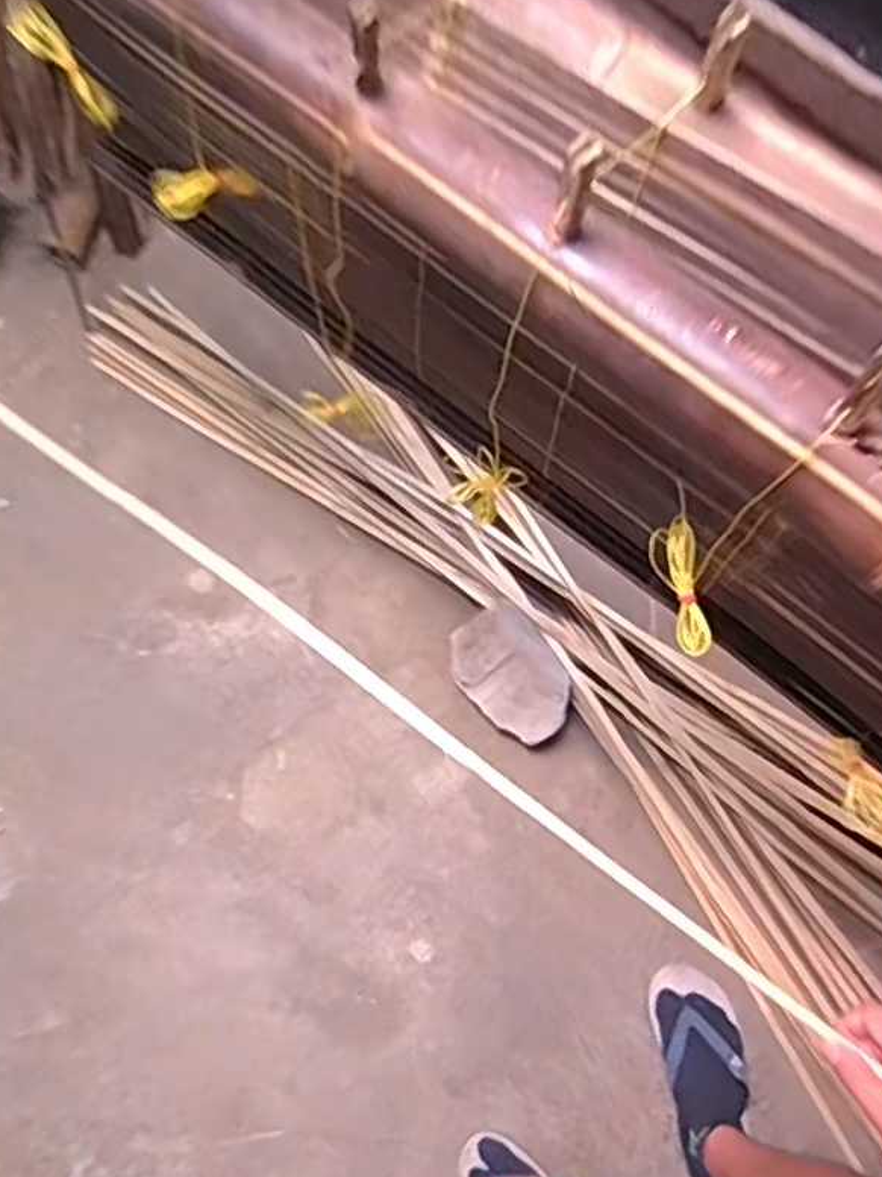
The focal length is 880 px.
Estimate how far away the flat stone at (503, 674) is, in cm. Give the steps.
Endpoints: (468, 619), (555, 737)
Physical span ≈ 21.4 cm
Apparent span = √((555 − 468)² + (737 − 619)²) = 147 px
Depth = focal length × physical span ÷ apparent span = 880 × 21.4 ÷ 147 = 128.1 cm
